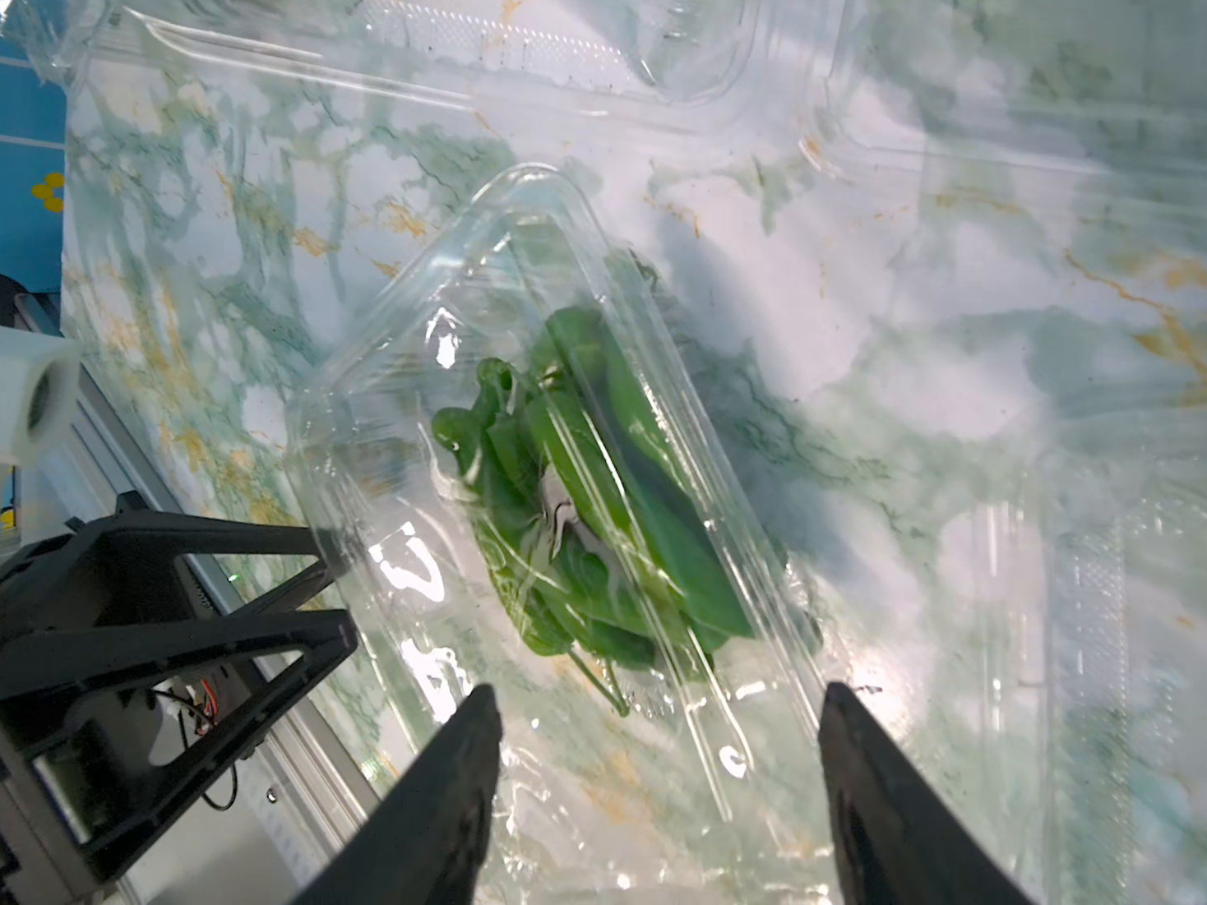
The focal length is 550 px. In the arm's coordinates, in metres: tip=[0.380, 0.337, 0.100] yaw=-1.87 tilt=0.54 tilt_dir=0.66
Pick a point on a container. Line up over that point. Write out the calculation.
Container: at (659, 787)
Spot straight below the gripper: (763, 538)
Error right in the picture ≈ -0.036 m
Error up in the picture ≈ -0.098 m
Picture right, in the arm's axes = (cos(yaw), sin(yaw)) = (cos(-1.87), sin(-1.87)) = (-0.295, -0.956)
Picture up, in the arm's axes = (-sin(yaw), cos(yaw)) = (0.956, -0.295)
Move = error right × picture right + error up × picture up = -0.036 × (-0.295, -0.956) + (-0.098) × (0.956, -0.295) = (-0.083, 0.063) m
Target = tip + move = (0.380, 0.337) + (-0.083, 0.063) = (0.297, 0.400) m
Distance to move = √((-0.083)² + 0.063²) = 0.104 m
Already lined up (within 0.02 m)? 0.104 ≥ 0.02, so no
